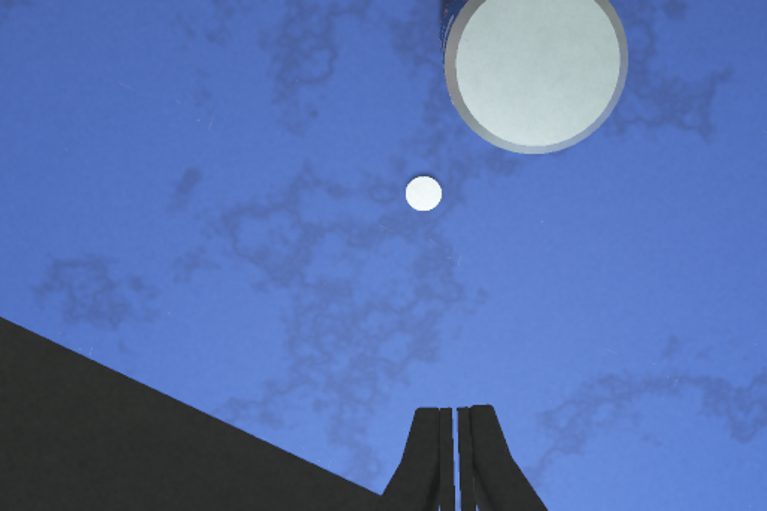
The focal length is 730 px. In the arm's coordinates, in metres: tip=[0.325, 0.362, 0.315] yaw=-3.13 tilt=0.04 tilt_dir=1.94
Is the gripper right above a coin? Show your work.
Coin: pixel (423, 193)
Where the gripper would land: (438, 134)
Gap right in the picture ≈ -0.009 m
Gap up in the picture ≈ -0.031 m
Picture right, in the arm's axes = (cos(yaw), sin(yaw)) = (cos(-3.13), sin(-3.13)) = (-1.000, -0.012)
Picture up, in the arm's axes = (-sin(yaw), cos(yaw)) = (0.012, -1.000)
Move = gap right * picture right + gap up * picture up = -0.009 * (-1.000, -0.012) + (-0.031) * (0.012, -1.000) = (0.009, 0.031) m
Target = tip + move = (0.325, 0.362) + (0.009, 0.031) = (0.334, 0.393) m
Distance to move = sqrt(0.009^2 + 0.031^2) = 0.032 m
Lined up (within 0.02 m)? 0.032 >= 0.02, so no
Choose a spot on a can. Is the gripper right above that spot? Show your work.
Can: pixel (533, 57)
Where the gripper would land: (438, 134)
Gap right in the picture ≈ 0.035 m
Gap up in the picture ≈ 0.053 m
Picture right, in the arm's axes = (cos(yaw), sin(yaw)) = (cos(-3.13), sin(-3.13)) = (-1.000, -0.012)
Picture up, in the arm's axes = (-sin(yaw), cos(yaw)) = (0.012, -1.000)
Move = gap right * picture right + gap up * picture up = 0.035 * (-1.000, -0.012) + 0.053 * (0.012, -1.000) = (-0.034, -0.053) m
Target = tip + move = (0.325, 0.362) + (-0.034, -0.053) = (0.291, 0.309) m
Distance to move = sqrt((-0.034)^2 + (-0.053)^2) = 0.063 m
Lined up (within 0.02 m)? 0.063 >= 0.02, so no
